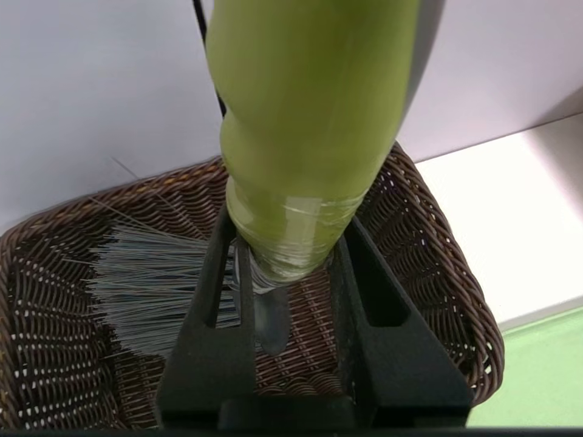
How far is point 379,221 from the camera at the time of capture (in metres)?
0.309

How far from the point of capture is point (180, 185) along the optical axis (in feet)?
0.888

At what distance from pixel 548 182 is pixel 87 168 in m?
0.402

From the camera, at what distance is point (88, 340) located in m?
0.301

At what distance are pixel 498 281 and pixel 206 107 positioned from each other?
285 mm

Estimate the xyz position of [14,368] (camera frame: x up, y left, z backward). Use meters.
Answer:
(-0.094, 0.174, -0.228)

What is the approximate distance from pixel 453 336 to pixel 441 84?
0.176 metres

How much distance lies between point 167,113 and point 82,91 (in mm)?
48

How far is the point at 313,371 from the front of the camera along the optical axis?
31.3 centimetres

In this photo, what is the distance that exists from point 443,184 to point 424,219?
14.5 centimetres

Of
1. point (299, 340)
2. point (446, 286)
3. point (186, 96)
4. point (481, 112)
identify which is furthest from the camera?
point (481, 112)

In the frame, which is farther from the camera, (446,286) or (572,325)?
(572,325)

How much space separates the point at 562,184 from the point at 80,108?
1.355 feet

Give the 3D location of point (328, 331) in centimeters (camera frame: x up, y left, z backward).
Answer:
(-9.2, -3.0, -32.4)

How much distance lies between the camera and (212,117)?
241mm

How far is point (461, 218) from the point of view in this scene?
378 millimetres

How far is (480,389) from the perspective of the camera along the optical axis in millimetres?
227

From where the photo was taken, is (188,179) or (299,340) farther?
(299,340)

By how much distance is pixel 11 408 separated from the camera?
0.216 m

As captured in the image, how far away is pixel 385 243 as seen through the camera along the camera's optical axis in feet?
1.010

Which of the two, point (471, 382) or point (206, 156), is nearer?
point (471, 382)

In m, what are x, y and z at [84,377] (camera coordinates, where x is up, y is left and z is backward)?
(-0.121, 0.157, -0.281)

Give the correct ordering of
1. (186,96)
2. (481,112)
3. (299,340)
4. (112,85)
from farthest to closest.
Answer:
(481,112) → (299,340) → (186,96) → (112,85)
